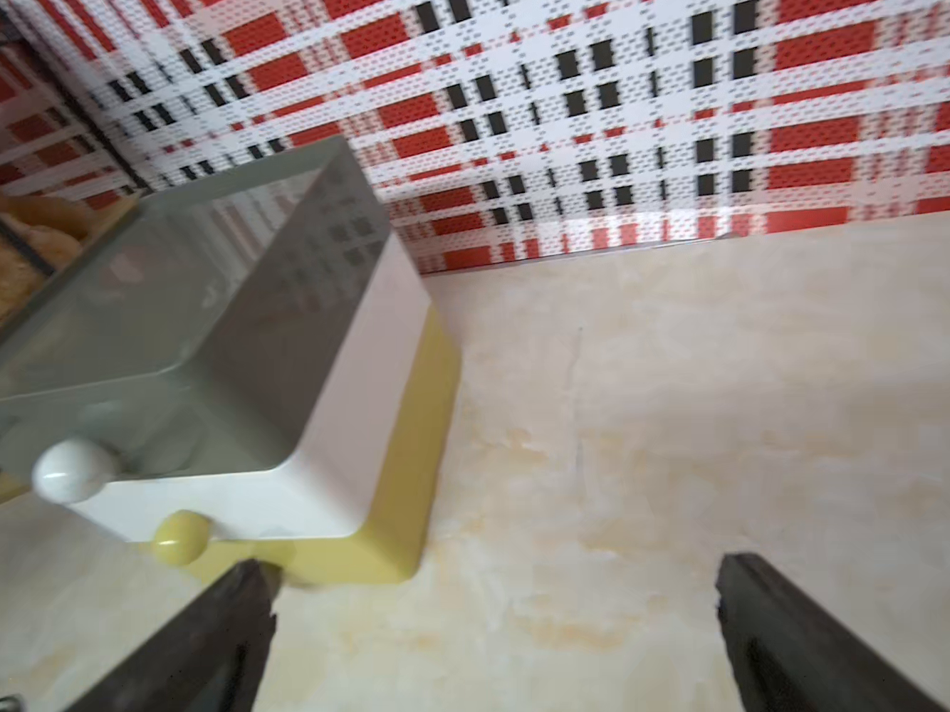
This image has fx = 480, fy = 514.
The white knob at x=75, y=468 is, relative to the gripper in this image, on the left.
The displacement taking the yellow knob at x=184, y=530 to the white knob at x=75, y=468, expressed in the camera's left/right, up/down and forward/back, is 2.2 cm left, 4.6 cm up and 4.6 cm back.
